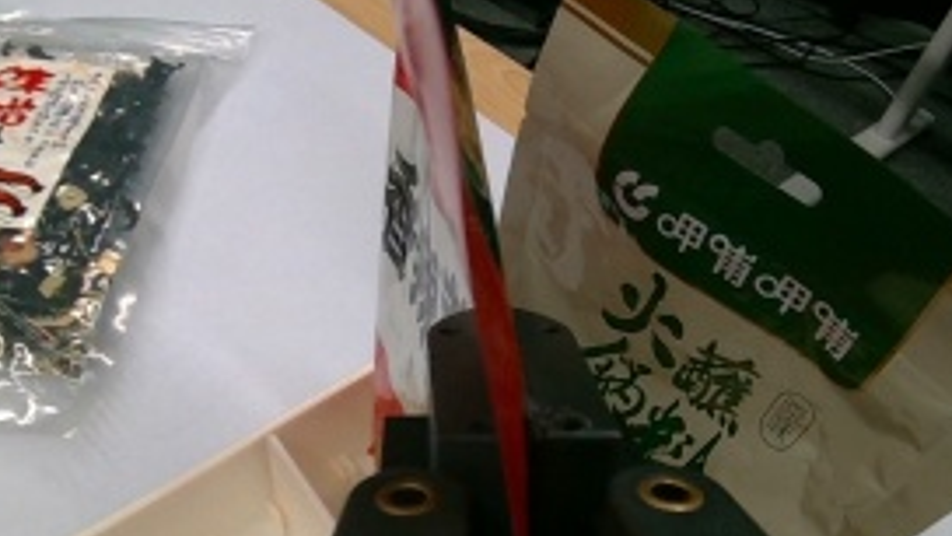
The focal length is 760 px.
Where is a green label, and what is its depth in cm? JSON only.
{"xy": [747, 194], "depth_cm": 15.3}
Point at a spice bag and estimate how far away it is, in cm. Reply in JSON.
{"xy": [834, 362], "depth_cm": 15.5}
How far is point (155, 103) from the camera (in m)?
0.376
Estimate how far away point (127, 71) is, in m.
0.388
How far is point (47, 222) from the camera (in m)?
0.313
